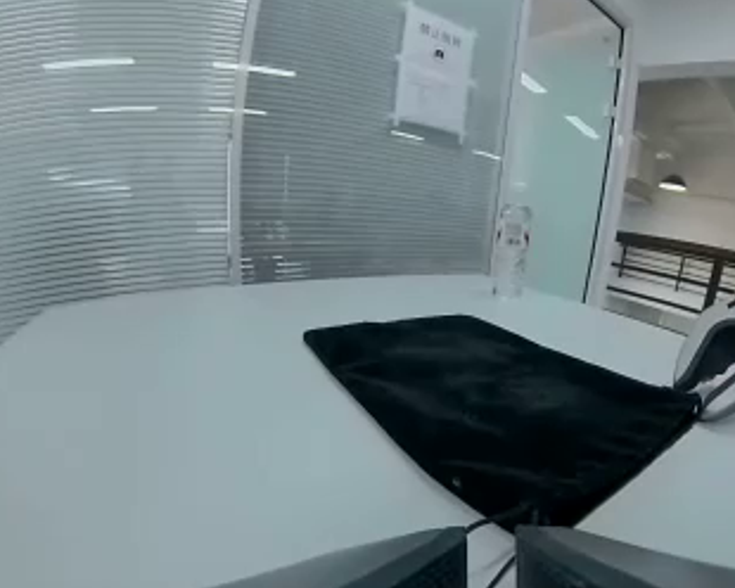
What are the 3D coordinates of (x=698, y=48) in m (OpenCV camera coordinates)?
(1.750, -1.601, 1.359)

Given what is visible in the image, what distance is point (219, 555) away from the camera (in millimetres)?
143

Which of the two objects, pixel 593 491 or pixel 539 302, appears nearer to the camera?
pixel 593 491

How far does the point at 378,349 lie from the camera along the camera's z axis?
0.38m

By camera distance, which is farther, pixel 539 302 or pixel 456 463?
pixel 539 302

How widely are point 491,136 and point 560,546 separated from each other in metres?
1.71

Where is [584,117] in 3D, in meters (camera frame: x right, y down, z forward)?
(1.203, -1.127, 1.816)

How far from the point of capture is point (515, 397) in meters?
0.26

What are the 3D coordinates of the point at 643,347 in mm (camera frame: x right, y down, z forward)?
(387, 67, 403)

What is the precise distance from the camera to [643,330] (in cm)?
48.1

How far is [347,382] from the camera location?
0.30m

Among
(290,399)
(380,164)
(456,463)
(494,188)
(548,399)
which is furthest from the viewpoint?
(494,188)

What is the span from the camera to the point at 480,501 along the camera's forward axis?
15.9 centimetres

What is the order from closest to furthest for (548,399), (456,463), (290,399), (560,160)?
1. (456,463)
2. (548,399)
3. (290,399)
4. (560,160)

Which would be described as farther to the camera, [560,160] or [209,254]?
[560,160]

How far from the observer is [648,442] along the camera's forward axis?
182 millimetres

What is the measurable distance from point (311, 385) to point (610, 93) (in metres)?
2.53

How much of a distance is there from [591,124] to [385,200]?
58.77 inches

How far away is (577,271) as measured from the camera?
6.692 feet

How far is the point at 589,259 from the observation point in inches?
80.03

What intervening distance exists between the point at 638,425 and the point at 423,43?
1.53 meters

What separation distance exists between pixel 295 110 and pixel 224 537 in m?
1.28
